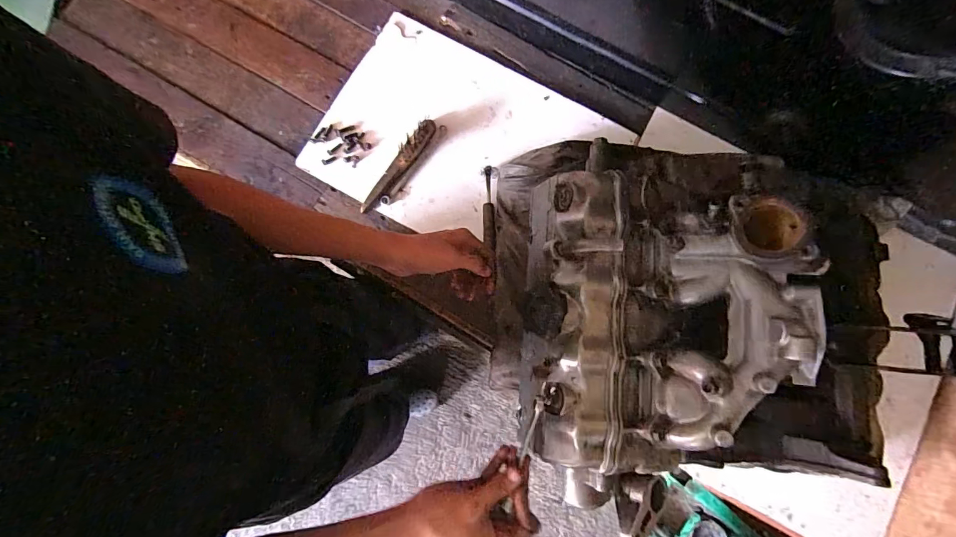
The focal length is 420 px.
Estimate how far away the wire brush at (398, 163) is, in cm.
75.6
